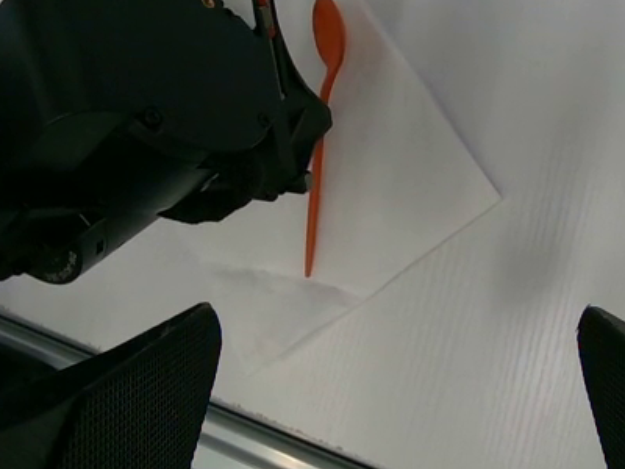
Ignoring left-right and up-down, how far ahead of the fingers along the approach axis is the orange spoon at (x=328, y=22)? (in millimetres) roughly 271 mm
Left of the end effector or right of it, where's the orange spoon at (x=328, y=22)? left
